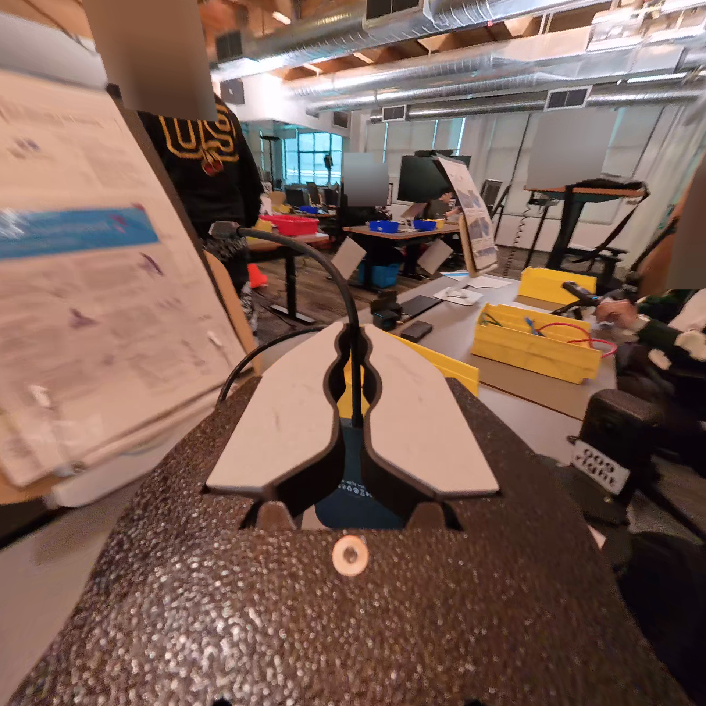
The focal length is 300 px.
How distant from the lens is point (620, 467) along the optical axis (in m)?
0.235

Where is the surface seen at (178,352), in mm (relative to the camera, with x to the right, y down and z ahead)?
(-245, 0, 417)

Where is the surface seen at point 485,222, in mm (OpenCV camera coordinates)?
(556, -545, 1239)

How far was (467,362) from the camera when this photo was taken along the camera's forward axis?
79.7 centimetres

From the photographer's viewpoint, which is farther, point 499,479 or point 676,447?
point 676,447

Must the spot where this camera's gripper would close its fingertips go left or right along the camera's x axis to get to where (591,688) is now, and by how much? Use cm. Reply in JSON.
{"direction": "right", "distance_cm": 3.0}

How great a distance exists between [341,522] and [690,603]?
0.320 m

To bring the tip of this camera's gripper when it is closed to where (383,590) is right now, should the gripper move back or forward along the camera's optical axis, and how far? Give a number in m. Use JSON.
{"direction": "back", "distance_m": 0.098}

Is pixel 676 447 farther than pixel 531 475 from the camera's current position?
Yes

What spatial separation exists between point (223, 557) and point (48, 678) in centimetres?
2.4

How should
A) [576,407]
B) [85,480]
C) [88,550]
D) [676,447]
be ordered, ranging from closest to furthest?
1. [88,550]
2. [85,480]
3. [576,407]
4. [676,447]

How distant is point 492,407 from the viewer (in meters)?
0.625

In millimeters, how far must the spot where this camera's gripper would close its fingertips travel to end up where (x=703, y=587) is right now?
407

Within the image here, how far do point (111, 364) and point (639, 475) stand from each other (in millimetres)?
543

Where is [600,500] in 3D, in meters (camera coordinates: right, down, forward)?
(0.197, 0.118, 0.236)

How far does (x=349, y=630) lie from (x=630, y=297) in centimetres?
148.4

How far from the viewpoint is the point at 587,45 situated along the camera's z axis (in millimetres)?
3766

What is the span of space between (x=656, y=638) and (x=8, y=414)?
0.638 m

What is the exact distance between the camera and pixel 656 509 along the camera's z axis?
1.224m

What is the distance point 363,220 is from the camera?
3.769m

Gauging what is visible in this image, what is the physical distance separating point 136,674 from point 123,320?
17.15 inches

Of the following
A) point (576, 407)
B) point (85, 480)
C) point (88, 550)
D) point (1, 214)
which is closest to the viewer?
point (1, 214)

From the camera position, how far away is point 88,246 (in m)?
0.359

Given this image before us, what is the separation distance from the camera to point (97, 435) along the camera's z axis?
0.336 meters

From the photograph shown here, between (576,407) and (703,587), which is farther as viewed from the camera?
(576,407)

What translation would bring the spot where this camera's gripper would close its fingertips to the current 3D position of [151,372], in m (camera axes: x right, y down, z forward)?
(-0.264, 0.036, 0.246)

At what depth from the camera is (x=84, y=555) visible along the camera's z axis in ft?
1.104
